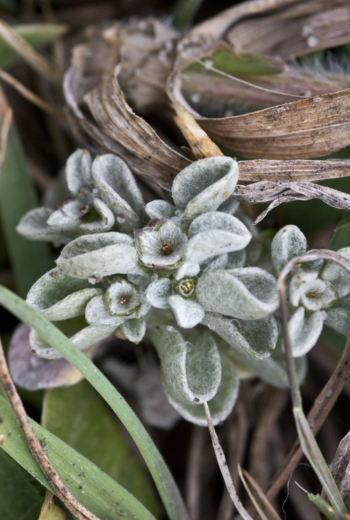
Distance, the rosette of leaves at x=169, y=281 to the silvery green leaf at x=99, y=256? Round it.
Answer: About 1 cm
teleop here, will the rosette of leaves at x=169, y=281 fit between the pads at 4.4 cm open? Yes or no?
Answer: Yes
